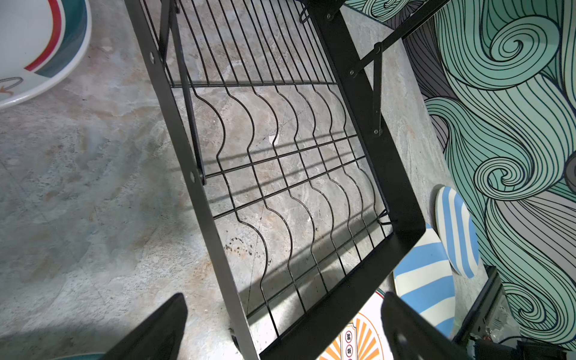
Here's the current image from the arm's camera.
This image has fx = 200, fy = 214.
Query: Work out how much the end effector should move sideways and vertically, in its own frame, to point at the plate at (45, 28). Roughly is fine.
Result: left: 20 cm; up: 12 cm
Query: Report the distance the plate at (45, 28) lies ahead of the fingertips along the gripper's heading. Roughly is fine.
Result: 14 cm
